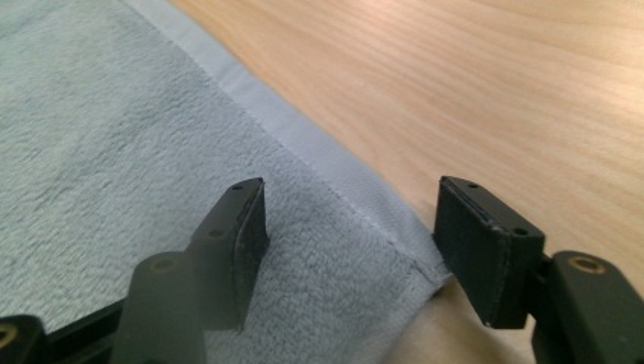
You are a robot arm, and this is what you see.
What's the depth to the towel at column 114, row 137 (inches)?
5.6 inches
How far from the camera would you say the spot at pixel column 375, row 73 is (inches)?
5.8 inches
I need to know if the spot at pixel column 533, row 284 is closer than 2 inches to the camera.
No
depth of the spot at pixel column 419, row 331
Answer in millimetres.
89 millimetres
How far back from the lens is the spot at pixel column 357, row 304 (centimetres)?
8.8 centimetres
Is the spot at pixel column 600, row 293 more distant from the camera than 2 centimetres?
Yes
